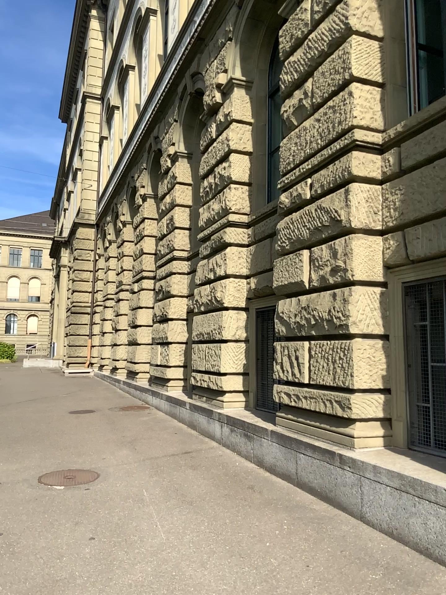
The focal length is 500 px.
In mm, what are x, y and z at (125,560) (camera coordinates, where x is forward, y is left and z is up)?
(3428, 667, -1856)

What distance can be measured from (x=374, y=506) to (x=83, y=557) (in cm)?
224

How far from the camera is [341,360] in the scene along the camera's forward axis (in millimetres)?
4812

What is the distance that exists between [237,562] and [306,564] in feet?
1.63

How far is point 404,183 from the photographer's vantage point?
14.9 ft

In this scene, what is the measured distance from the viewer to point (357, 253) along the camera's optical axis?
4867mm

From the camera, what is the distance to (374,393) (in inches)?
184

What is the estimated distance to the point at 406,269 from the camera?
15.0 feet

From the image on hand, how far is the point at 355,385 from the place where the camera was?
4.73 m

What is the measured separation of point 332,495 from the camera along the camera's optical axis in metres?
4.41

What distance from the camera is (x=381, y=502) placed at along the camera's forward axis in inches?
154

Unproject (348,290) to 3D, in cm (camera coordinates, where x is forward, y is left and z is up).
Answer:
(486, -123, 1)

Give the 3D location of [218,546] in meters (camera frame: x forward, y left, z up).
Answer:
(3.67, 0.03, -1.88)

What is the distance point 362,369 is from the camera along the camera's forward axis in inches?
186
